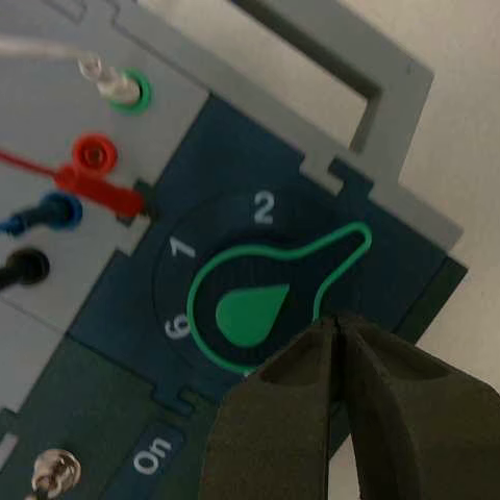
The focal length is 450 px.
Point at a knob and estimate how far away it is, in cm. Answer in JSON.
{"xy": [266, 302], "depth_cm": 14.2}
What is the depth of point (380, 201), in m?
0.16
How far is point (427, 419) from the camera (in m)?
0.07
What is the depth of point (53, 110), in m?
0.14
